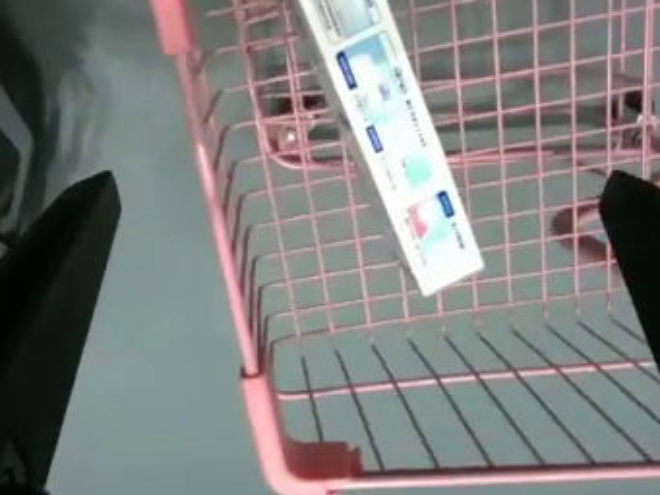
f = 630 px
Q: Is the spot at (175, 486) nearer than 100 centimetres to the camera or not? (yes/no)
A: no
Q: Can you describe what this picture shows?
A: A long white box with blue, green and red printing is tilted over a pink wire shopping cart basket, with dark gripper fingers at the left and right edges.
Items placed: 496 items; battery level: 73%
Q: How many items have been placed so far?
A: So far, 496 items have been placed.
Q: What's the distance to the spot at (146, 345) from the camera position?
A: about 114.7 centimetres
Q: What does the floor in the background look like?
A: The floor is a plain, smooth grey-green surface.
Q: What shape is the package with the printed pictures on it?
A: It is a long, narrow rectangular box.
Q: Give me the range from the camera to the spot at (68, 0).
A: about 90.1 centimetres
Q: What is the Euclidean distance between the long white box seen at (382, 82) and the spot at (146, 345)?
A: about 93.9 centimetres
